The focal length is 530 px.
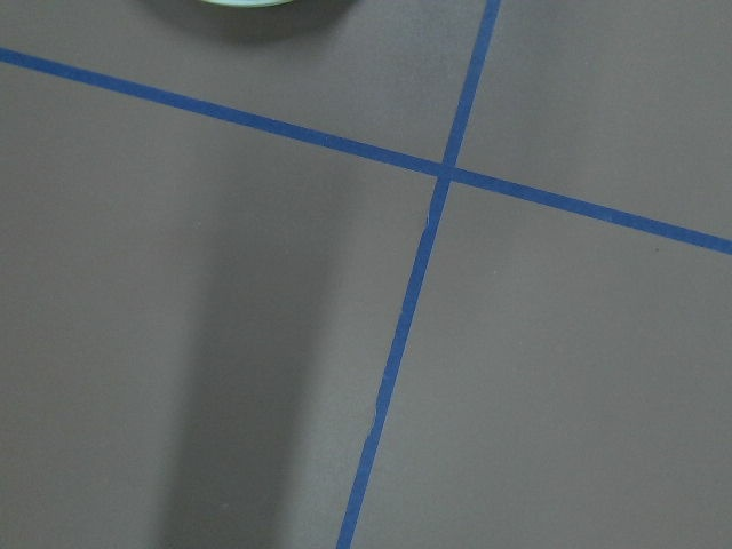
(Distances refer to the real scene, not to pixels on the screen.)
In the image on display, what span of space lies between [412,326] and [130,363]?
0.211 meters

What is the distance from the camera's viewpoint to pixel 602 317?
0.387m

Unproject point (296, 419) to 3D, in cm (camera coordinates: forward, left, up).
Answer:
(39.1, 5.2, -10.9)

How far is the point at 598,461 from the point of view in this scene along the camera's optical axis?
1.271 feet

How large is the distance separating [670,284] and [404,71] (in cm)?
25.0

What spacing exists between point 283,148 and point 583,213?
0.226 metres

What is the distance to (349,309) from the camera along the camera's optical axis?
1.280 ft

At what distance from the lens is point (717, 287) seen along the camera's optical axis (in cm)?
38.5

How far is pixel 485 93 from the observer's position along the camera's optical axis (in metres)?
0.387

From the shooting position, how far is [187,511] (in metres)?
0.393

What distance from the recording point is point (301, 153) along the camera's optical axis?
0.390 meters

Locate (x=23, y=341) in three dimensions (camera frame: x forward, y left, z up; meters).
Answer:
(0.395, 0.257, -0.052)

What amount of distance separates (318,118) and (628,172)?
0.757ft

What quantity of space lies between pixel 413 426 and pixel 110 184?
0.945 feet

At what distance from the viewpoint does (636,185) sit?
386 millimetres

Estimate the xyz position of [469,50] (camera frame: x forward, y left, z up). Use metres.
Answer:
(0.387, -0.076, 0.163)

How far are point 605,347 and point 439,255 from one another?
13.9 cm

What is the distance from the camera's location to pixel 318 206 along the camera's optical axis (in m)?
0.390
